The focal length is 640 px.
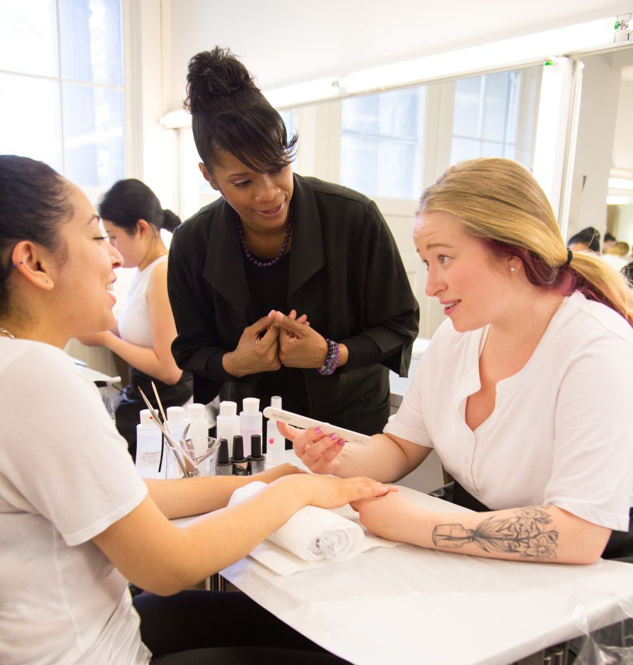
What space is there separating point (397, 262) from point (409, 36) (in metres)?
1.11

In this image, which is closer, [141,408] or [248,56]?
[141,408]

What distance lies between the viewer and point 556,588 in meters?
0.97

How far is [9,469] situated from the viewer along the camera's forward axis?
0.77m

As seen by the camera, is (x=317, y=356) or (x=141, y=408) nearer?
(x=317, y=356)

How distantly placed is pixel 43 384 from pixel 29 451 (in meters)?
0.08

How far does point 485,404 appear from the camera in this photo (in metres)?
1.29

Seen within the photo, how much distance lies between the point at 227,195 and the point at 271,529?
0.82m

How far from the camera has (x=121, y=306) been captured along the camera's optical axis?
4.04 metres

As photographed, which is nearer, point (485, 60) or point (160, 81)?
point (485, 60)

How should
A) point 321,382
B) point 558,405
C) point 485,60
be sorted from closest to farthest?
point 558,405, point 321,382, point 485,60

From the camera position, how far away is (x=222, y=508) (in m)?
1.17

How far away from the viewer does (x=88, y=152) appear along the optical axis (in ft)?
12.8

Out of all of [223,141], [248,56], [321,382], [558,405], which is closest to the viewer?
[558,405]

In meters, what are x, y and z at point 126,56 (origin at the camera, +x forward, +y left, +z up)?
(3.96, 1.18, 1.71)

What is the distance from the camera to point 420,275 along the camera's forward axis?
2.60 meters

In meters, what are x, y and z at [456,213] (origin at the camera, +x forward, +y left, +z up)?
(1.22, -0.27, 0.23)

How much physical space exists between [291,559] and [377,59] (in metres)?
2.09

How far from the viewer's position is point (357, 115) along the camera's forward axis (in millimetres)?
2744

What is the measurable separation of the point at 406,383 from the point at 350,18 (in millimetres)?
1515

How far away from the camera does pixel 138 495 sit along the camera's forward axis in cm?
82

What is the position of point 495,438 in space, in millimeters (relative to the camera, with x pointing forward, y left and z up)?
(1233, -345, -205)

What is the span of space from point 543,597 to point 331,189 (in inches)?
44.8
